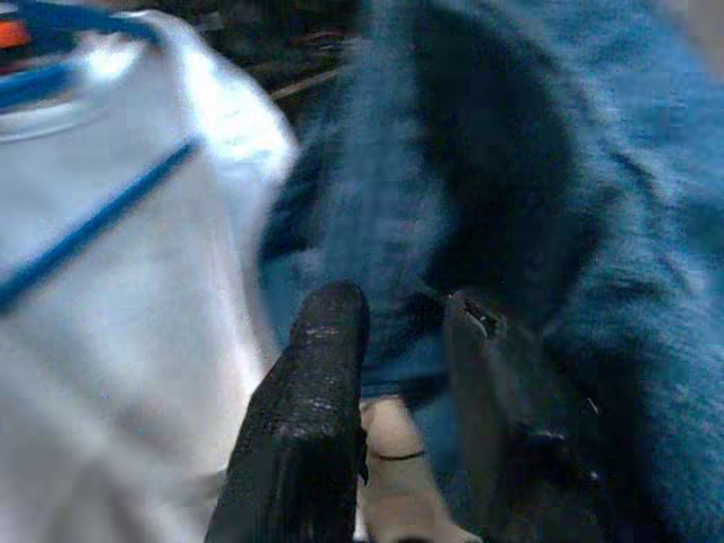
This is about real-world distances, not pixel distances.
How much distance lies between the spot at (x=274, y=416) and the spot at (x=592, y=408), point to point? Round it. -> Straight-line distance, the spot at (x=274, y=416) to the spot at (x=592, y=408): 4 centimetres.
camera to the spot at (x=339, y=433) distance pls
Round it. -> The camera sees the spot at (x=339, y=433) at a depth of 6 centimetres.
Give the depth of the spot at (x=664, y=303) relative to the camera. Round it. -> From where the picture was taken, the spot at (x=664, y=303) is about 7 centimetres away.
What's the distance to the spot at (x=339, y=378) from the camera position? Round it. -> The spot at (x=339, y=378) sits 7 centimetres from the camera.
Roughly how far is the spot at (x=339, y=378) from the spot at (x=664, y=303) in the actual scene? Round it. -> From the spot at (x=339, y=378) to the spot at (x=664, y=303) it is 5 centimetres.
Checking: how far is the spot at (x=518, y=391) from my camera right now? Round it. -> The spot at (x=518, y=391) lies at roughly 6 centimetres from the camera.
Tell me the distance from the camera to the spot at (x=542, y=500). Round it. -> The distance from the camera to the spot at (x=542, y=500) is 6 centimetres.
